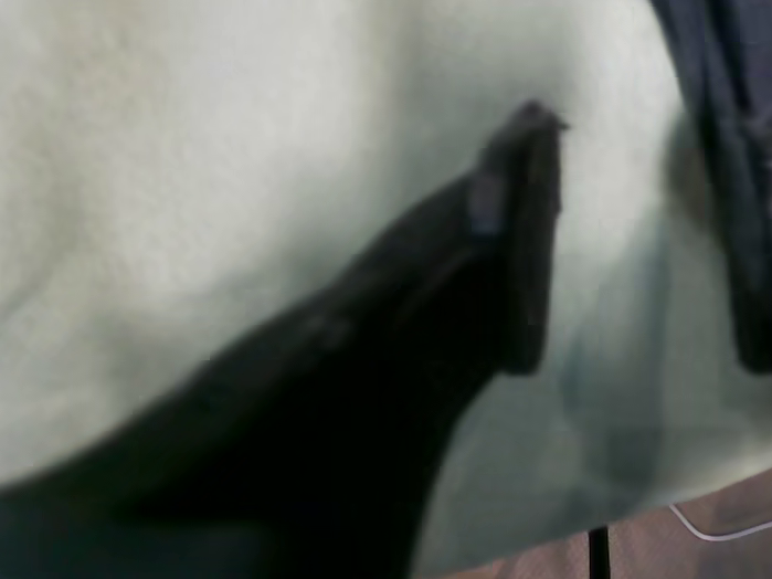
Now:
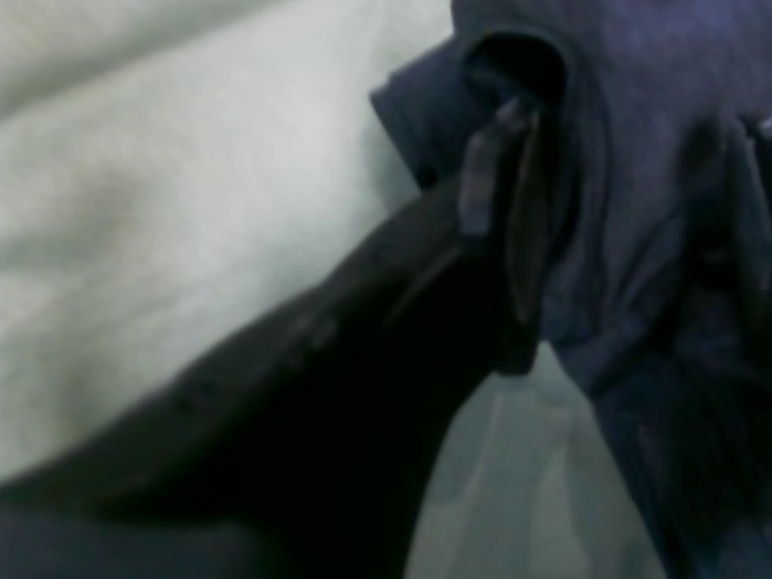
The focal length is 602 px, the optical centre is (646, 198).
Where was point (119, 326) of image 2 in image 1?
out of view
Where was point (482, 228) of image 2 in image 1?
on the gripper
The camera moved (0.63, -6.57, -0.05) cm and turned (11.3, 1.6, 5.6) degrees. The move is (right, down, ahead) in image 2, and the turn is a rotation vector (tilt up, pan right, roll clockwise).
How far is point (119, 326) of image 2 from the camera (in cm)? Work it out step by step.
In image 1: out of view, so can't triangulate
Estimated depth ≈ 13.2 cm
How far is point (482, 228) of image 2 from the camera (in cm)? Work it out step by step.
In image 1: it moves with the camera, so can't triangulate
Estimated depth ≈ 8.0 cm
